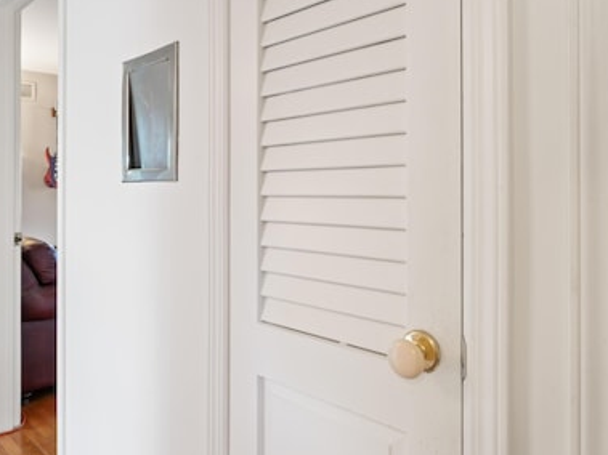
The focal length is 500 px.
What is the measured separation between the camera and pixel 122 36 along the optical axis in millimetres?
1400

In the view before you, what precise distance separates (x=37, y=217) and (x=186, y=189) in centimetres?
434

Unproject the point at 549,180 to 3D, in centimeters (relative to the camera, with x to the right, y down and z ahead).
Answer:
(30, -6, 67)

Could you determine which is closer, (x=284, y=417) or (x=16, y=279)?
(x=284, y=417)

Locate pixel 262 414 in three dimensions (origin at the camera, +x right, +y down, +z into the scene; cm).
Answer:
(-9, 38, 105)

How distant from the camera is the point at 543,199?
2.22 feet

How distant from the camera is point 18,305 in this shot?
233 cm

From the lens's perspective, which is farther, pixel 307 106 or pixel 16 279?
pixel 16 279

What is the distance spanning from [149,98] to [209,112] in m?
0.29

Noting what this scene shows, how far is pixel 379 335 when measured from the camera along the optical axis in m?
0.84

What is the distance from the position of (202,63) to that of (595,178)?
83 cm

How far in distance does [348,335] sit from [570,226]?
15.0 inches

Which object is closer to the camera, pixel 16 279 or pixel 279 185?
pixel 279 185

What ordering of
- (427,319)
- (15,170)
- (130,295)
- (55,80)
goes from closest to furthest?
(427,319)
(130,295)
(15,170)
(55,80)

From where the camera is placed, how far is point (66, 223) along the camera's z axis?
1.69 metres

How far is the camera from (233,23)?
3.47 ft

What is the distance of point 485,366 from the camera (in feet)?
2.34

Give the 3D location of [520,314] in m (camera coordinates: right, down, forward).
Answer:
(0.27, 0.11, 0.70)

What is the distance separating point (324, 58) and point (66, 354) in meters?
1.41

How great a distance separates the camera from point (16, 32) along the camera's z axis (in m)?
2.27

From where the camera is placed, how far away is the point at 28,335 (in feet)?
8.69

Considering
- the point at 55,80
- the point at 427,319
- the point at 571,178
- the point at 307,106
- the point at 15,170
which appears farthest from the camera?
the point at 55,80

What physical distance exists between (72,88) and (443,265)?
4.74ft
